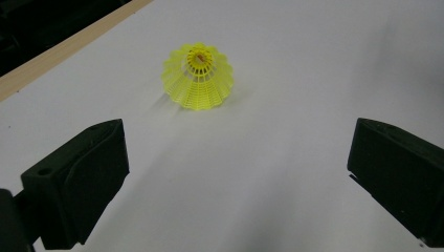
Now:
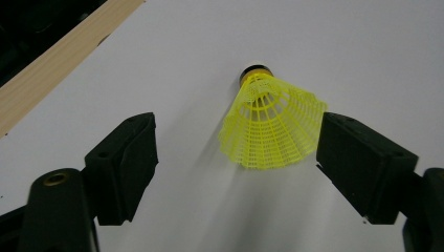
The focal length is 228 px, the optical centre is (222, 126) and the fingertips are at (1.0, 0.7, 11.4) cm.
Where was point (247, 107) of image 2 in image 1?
[191, 74]
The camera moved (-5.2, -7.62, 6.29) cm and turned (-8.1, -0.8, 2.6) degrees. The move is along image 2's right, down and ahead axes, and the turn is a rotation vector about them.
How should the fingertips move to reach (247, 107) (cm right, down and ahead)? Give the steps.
Match in image 1: (191, 74)
Lens distortion: small
With the camera's turn undone = (191, 74) rotated by (8.1, 0.8, -2.6) degrees = (190, 40)
Shift in y = 40 - 107 = -67 px
Pixels from centre = 40 - 126 = -86 px
Depth = (focal length * move down - pixels from centre * move ahead) / shift = (228 * (-7.62) - (-86) * 6.29) / (-67) = (-1737.36 - (-540.94)) / (-67) = -1196.42 / (-67) = 17.9 cm
Right of the camera = (x - centre x) * depth / focal length = (247 - 222) * 17.9 / 228 = 2.0 cm
Down from the camera = (y - centre y) * depth / focal length = (107 - 126) * 17.9 / 228 = -1.5 cm
Offset = (right, down, depth) - fingertips = (2.0, -1.5, 17.9) - (1.0, 0.7, 11.4) = (1.0, -2.2, 6.5) cm
Would the fingertips close on that exact spot? no
